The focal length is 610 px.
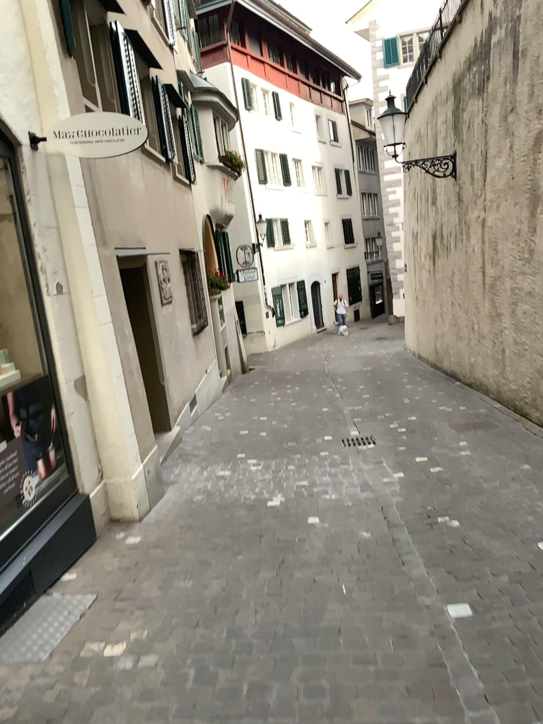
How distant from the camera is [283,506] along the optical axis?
453 cm

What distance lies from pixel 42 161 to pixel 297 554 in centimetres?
296

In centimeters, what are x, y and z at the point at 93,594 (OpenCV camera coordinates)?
(-97, 127, 329)

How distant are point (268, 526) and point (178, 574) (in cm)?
85

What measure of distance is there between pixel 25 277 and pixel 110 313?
2.44 feet

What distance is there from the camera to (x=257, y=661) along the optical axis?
2.55 m

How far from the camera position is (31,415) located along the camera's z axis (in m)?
3.58

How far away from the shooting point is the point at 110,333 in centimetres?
440

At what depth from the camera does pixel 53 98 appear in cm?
400

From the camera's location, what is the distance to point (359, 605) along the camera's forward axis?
118 inches

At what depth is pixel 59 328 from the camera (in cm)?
403

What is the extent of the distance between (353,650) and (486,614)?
2.18ft

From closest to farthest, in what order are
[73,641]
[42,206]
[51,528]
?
[73,641], [51,528], [42,206]

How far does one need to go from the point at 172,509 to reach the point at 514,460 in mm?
2788

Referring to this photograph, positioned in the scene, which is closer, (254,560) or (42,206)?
(254,560)

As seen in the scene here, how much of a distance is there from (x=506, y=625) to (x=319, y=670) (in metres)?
0.87

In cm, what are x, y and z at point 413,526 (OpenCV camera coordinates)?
(92, 109, 396)

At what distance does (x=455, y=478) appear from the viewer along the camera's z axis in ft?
15.6

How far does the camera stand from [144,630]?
286 centimetres

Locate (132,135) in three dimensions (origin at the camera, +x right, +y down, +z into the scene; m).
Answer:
(-0.93, -1.49, 4.02)

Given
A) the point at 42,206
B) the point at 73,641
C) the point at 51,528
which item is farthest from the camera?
the point at 42,206
